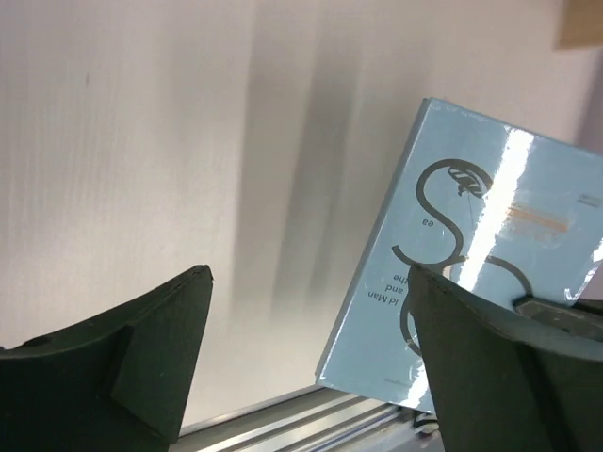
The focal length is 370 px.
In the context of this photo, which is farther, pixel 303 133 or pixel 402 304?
pixel 303 133

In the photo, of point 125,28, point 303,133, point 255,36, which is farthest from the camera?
point 303,133

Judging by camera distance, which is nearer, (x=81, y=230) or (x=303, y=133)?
(x=81, y=230)

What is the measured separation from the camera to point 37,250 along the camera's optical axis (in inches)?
8.85

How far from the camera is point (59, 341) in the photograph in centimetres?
7.3

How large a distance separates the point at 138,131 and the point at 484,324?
0.234m

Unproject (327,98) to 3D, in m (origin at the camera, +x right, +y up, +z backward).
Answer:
(0.018, 0.112, -0.320)

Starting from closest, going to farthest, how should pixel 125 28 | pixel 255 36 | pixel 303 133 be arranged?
pixel 125 28
pixel 255 36
pixel 303 133

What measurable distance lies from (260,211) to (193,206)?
0.058m

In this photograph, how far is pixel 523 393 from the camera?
0.224ft

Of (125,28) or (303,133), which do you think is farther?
(303,133)

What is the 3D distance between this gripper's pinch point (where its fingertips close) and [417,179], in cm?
12.1

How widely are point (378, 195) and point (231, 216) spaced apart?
0.545 feet

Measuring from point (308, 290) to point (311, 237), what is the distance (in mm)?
55

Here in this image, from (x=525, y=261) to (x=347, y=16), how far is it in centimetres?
24.1

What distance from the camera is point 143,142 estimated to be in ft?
0.803

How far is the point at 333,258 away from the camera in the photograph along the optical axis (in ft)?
1.226

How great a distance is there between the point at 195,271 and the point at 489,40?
46.0cm

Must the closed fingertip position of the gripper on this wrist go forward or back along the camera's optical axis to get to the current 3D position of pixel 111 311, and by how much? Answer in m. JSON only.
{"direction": "back", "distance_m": 0.054}

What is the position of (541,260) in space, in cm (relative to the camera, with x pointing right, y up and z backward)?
(16.0, -2.3, -24.9)

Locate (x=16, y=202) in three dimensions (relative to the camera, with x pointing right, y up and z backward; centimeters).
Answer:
(-16.9, 1.4, -21.3)

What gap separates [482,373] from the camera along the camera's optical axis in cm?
8.4

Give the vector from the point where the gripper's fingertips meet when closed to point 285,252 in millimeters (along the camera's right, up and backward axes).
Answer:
(-20, -5, -187)

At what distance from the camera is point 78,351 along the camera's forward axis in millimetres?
66

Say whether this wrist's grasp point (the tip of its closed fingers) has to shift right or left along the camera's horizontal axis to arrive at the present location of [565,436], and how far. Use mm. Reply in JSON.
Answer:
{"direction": "right", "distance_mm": 43}

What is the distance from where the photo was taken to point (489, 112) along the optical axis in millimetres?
469

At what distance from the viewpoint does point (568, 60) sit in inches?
21.99
